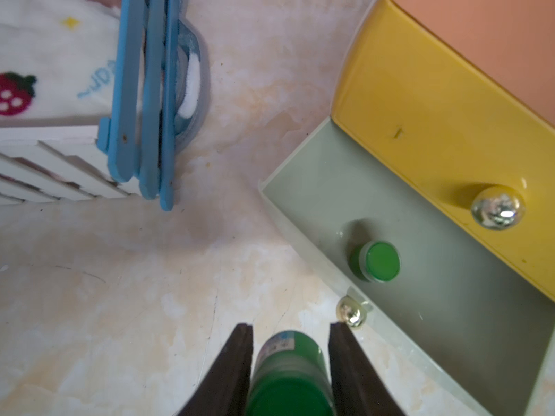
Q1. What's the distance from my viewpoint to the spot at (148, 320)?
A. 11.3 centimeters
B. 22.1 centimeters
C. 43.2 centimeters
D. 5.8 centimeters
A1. B

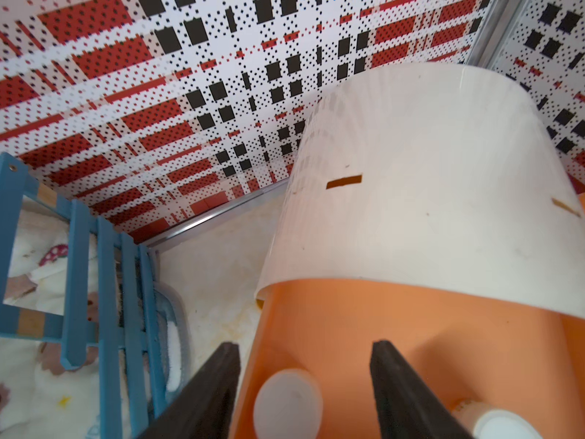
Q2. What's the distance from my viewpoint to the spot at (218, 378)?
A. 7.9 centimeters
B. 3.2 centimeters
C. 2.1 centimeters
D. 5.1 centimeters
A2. A

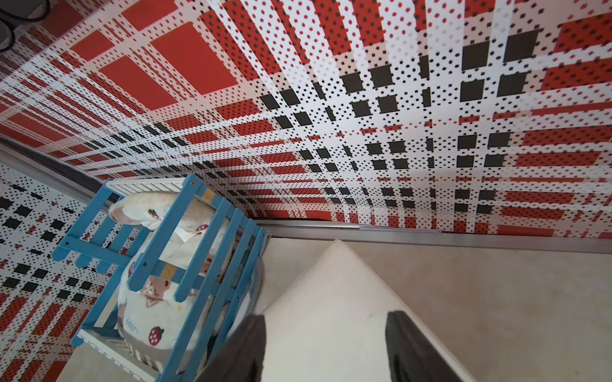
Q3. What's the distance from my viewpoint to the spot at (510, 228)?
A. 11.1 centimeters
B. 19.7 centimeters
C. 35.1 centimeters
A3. C

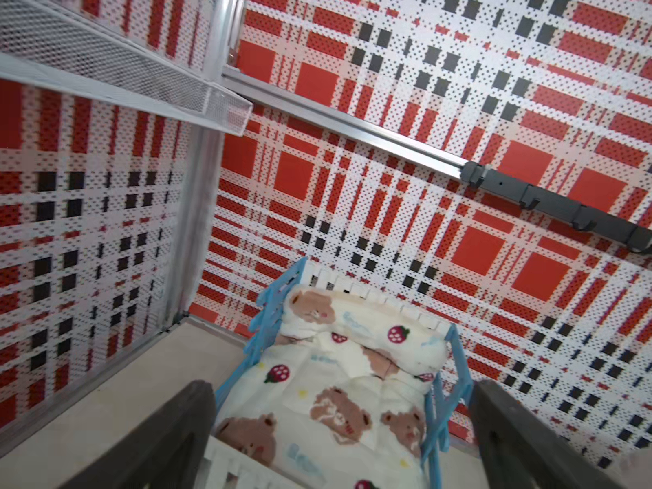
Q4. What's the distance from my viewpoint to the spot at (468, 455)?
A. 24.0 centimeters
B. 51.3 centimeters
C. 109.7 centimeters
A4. B

